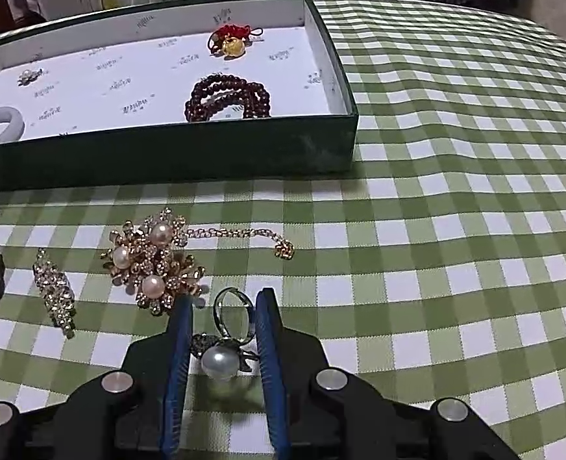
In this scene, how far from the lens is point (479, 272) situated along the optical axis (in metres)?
0.162

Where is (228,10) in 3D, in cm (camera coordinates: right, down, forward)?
(-4.4, -19.6, 31.6)

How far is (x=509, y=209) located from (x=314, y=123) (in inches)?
4.46

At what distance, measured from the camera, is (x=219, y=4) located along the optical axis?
1.023 ft

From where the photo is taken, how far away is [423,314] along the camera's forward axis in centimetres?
15.1

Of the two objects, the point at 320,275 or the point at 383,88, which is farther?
the point at 383,88

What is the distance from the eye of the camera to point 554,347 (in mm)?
136

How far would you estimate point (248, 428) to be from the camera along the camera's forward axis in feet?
0.403

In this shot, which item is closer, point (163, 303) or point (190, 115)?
point (163, 303)

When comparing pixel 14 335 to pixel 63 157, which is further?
pixel 63 157

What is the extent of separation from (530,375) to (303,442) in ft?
0.387

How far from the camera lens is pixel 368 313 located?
152 millimetres

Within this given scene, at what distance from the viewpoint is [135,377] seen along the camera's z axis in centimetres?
7.5

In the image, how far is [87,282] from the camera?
160 mm

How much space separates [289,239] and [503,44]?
33.0cm

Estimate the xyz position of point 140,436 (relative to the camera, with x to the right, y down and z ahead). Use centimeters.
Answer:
(-2.5, 3.8, 6.2)

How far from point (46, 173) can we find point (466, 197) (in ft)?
0.738

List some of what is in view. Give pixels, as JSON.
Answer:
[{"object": "ring", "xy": [224, 342]}]
